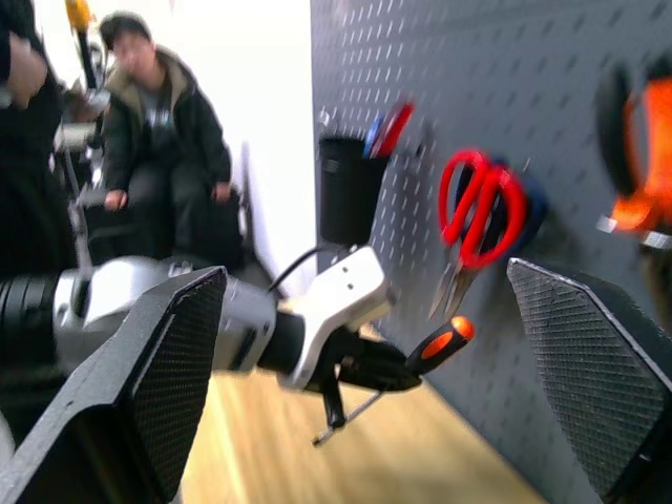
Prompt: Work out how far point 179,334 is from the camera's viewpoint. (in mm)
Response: 75 millimeters

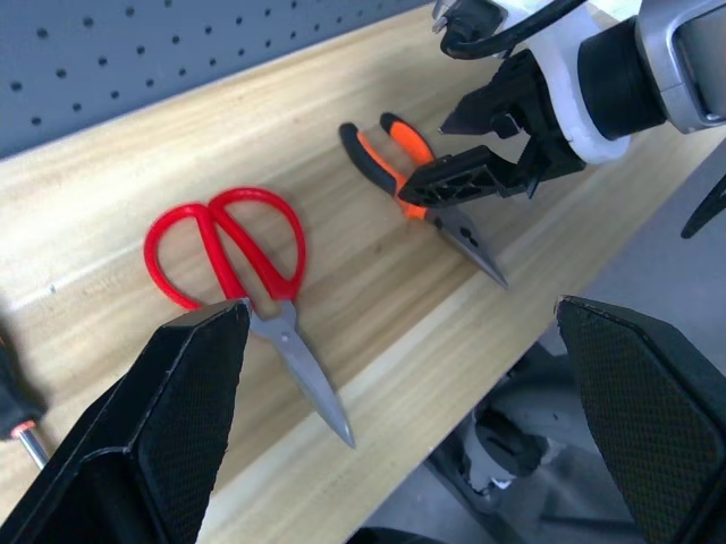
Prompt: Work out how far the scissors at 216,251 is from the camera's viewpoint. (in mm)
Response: 254 millimeters

